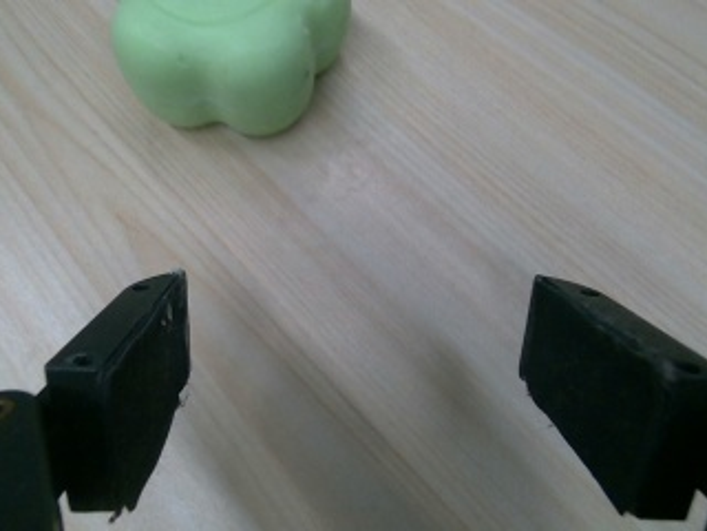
What's the z-distance of point [14, 282] from the camera in centimeters?
12.5 centimeters
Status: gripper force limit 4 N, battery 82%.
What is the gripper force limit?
The gripper force limit is 4 N.
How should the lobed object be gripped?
Gently, by its sides
What depth would a depth sensor at the camera report for the soap seen at [230, 54] in centimeters?
11.1 centimeters
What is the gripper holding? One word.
Nothing
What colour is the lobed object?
The lobed object is light green.
